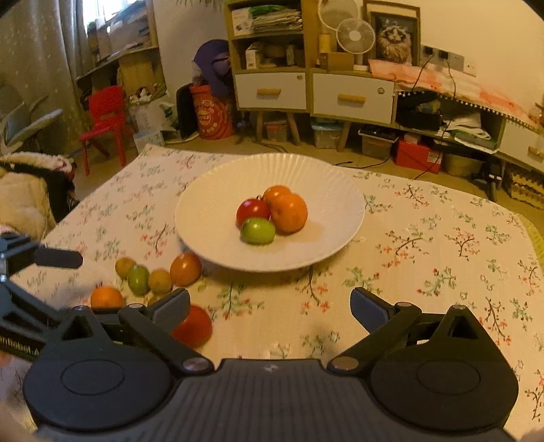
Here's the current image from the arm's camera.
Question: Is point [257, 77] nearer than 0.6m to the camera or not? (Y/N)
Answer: N.

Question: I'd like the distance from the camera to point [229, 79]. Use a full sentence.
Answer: Relative to the camera, point [229, 79] sits at a depth of 1.162m.

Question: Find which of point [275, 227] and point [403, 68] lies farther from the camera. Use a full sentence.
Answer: Comparing point [403, 68] and point [275, 227], the more distant object is point [403, 68].

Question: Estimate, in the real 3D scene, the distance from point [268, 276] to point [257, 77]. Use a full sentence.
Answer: Measured point to point, point [268, 276] and point [257, 77] are 1.109m apart.

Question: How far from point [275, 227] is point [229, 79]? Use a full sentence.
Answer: Between point [229, 79] and point [275, 227], the distance is 1.213m.

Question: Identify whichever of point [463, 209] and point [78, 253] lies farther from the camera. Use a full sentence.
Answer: Ranking point [463, 209] and point [78, 253] by depth, the farther comes out as point [463, 209].

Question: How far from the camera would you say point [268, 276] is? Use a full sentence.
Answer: From where the picture was taken, point [268, 276] is about 0.244m away.

